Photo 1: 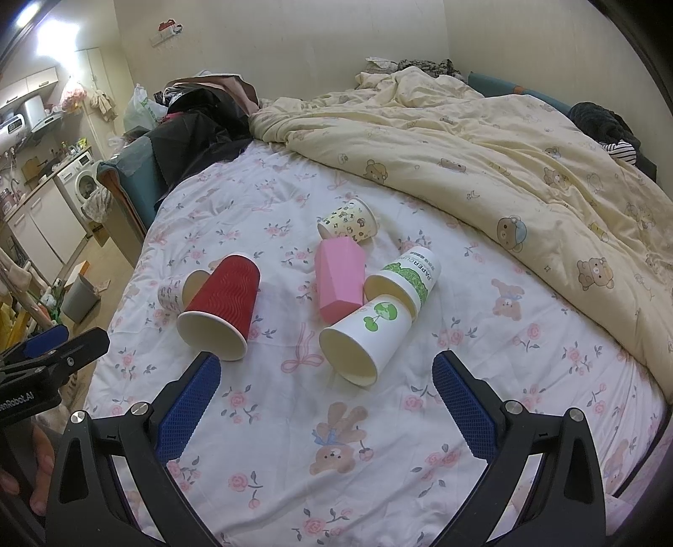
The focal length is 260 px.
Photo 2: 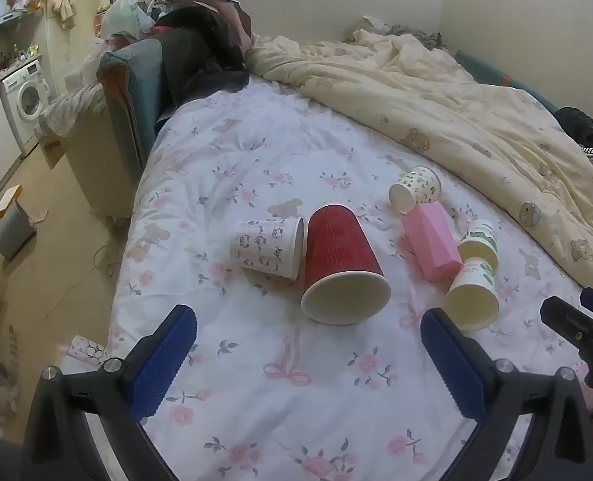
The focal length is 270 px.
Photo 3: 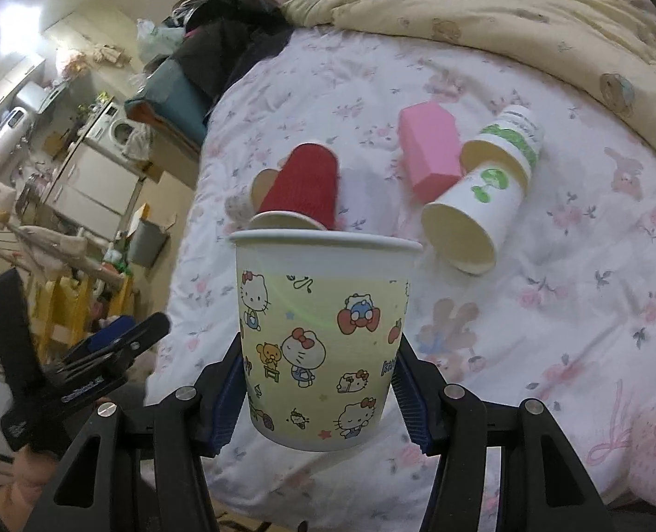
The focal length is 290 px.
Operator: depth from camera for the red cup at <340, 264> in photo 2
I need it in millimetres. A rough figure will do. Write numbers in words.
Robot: two hundred thirty-one millimetres
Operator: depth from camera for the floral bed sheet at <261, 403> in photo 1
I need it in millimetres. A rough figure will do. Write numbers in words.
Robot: two hundred fifty-one millimetres
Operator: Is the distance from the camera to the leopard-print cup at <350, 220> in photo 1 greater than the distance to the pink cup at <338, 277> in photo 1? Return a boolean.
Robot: true
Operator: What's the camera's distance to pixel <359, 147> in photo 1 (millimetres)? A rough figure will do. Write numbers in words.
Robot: four hundred ninety-nine millimetres
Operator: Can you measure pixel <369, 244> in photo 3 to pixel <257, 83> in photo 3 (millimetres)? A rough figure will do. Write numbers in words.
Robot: six hundred sixty-seven millimetres
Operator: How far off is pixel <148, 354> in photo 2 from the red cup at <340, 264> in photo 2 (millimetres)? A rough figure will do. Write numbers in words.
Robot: one hundred eighty-one millimetres
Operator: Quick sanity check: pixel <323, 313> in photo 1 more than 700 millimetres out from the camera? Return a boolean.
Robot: false
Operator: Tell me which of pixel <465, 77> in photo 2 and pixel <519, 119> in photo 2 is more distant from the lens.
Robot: pixel <465, 77> in photo 2
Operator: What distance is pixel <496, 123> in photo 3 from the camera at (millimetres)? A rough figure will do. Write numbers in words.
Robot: one hundred ninety-nine millimetres
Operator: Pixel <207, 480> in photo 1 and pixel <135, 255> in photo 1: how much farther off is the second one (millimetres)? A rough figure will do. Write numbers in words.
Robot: six hundred fifty-three millimetres
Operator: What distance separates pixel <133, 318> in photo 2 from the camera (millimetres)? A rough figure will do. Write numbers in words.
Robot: two hundred thirty-two millimetres
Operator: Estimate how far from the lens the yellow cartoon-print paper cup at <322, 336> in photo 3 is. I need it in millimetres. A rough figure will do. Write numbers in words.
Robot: seventy-six millimetres
